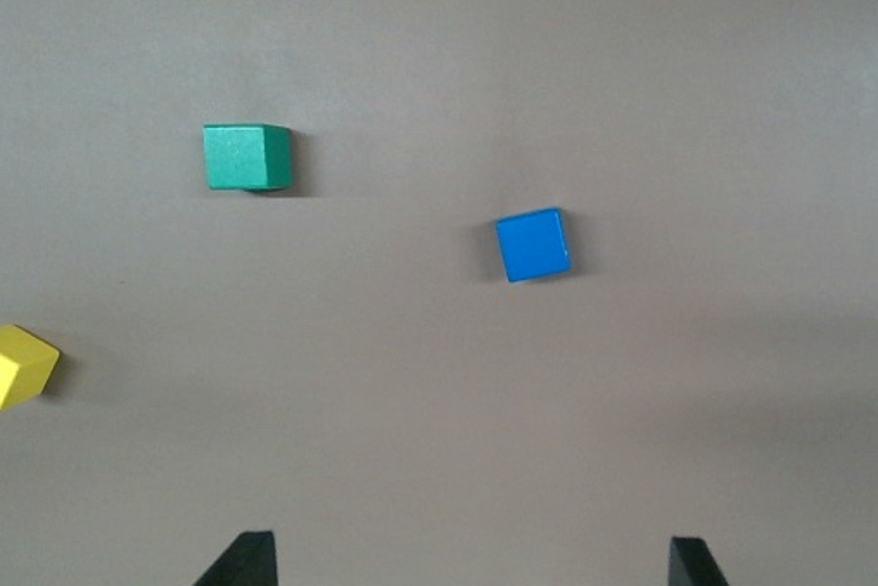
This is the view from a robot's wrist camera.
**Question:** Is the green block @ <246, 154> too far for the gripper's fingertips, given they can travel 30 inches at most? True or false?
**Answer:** false

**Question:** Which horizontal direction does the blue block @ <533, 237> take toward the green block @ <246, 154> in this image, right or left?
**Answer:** left

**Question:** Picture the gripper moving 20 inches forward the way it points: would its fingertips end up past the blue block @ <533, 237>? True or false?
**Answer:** true

